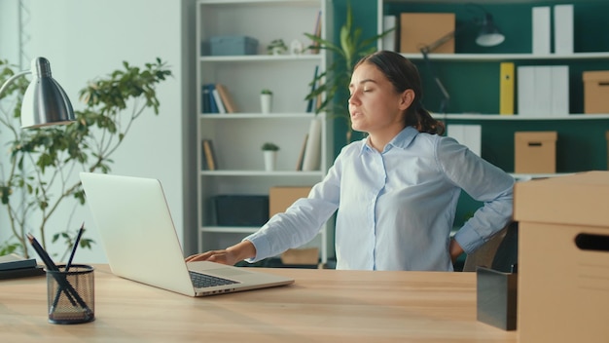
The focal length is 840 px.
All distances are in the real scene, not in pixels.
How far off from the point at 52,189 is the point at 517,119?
2.96 meters

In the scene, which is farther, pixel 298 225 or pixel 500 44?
pixel 500 44

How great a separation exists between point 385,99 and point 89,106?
2178 millimetres

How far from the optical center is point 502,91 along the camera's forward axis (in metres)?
5.11

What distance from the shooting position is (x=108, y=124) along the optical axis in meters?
4.39

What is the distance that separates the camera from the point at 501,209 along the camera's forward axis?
249 cm

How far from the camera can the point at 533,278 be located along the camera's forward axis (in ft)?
3.92

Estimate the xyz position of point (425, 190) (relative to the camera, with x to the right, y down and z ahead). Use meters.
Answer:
(0.36, 0.06, 2.52)

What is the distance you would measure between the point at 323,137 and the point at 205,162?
2.71ft

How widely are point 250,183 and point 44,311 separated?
13.1ft

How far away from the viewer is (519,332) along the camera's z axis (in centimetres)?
122

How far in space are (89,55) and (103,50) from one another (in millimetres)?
102

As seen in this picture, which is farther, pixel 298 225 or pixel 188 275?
pixel 298 225

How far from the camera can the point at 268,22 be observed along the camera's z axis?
5516mm

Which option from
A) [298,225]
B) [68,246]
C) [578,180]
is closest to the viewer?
[578,180]

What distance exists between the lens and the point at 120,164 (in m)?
5.26

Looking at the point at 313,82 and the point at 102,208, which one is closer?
the point at 102,208

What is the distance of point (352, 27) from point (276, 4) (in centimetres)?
51

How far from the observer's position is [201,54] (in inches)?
215

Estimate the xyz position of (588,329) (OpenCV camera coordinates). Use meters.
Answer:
(0.39, 0.22, 1.16)

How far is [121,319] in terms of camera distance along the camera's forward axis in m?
1.57

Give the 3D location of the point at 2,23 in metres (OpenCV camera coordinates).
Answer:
(-1.96, -0.96, 5.45)

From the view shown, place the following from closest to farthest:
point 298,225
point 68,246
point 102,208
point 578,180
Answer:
1. point 578,180
2. point 102,208
3. point 298,225
4. point 68,246
